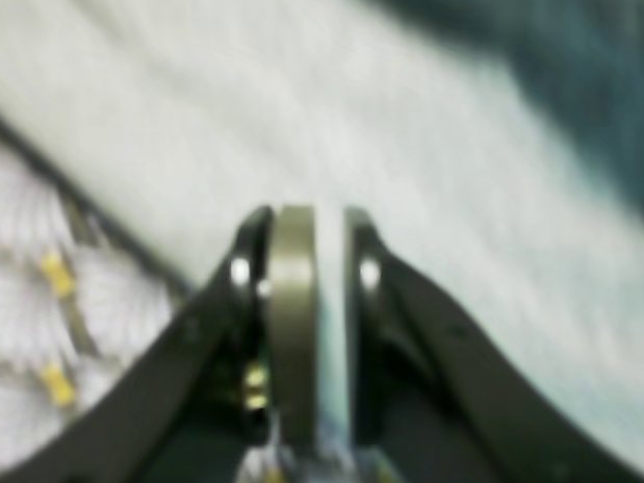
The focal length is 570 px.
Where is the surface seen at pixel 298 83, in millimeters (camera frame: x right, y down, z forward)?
(-6, -39, 146)

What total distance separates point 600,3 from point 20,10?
146mm

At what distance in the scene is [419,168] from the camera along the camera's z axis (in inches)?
5.65

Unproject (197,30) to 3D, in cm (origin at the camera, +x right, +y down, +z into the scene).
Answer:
(-3.1, -5.2, 14.7)

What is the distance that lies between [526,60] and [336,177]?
5.7 centimetres

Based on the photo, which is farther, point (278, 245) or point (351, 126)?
point (351, 126)

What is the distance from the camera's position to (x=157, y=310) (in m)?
0.14

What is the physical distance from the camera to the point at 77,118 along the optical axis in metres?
0.14

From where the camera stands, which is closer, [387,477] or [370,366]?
[370,366]

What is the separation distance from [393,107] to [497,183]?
32mm

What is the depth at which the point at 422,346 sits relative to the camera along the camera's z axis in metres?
0.08

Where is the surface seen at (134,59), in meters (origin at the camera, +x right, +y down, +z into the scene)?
(-0.046, -0.044, 0.145)

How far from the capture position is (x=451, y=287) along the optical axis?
0.14m

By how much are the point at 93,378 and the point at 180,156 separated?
60 millimetres

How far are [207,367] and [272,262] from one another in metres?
0.02

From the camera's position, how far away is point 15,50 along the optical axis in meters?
0.14

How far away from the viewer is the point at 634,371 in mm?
136

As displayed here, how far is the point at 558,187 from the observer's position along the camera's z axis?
143 millimetres

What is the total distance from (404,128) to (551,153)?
38mm

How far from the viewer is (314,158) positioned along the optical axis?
14.3cm

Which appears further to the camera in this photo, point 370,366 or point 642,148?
point 642,148
